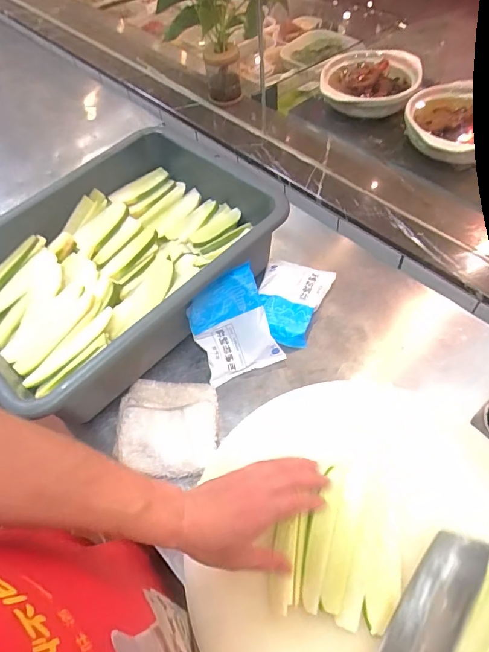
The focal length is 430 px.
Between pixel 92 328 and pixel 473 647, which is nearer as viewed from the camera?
pixel 473 647

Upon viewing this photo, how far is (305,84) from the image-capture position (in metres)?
1.405

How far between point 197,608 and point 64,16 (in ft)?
8.690

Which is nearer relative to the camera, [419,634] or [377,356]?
[419,634]

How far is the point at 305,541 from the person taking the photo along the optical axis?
49.7cm

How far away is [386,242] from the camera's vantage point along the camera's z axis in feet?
2.737

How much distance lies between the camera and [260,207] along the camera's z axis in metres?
0.775

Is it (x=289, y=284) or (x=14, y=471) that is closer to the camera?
(x=14, y=471)

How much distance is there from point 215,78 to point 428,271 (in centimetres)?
76.3

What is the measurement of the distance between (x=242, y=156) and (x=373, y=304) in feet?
1.586

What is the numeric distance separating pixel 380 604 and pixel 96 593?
317 mm

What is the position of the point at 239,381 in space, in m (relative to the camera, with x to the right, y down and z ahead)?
(-0.007, 0.089, 0.686)

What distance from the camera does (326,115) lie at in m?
1.165

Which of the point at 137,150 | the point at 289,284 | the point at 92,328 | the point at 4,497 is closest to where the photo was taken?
the point at 4,497

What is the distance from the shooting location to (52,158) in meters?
1.105

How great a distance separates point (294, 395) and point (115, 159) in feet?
1.905

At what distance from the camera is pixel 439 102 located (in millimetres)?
1042

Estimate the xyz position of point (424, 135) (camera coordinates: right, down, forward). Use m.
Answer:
(0.403, -0.428, 0.965)

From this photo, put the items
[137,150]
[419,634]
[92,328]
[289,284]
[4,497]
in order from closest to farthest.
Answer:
[4,497] < [419,634] < [92,328] < [289,284] < [137,150]

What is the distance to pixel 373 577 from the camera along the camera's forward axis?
0.485m

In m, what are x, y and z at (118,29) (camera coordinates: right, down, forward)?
(-0.595, -1.396, 2.021)

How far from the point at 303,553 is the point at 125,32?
2.333 metres

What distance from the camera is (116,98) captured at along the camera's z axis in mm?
1326
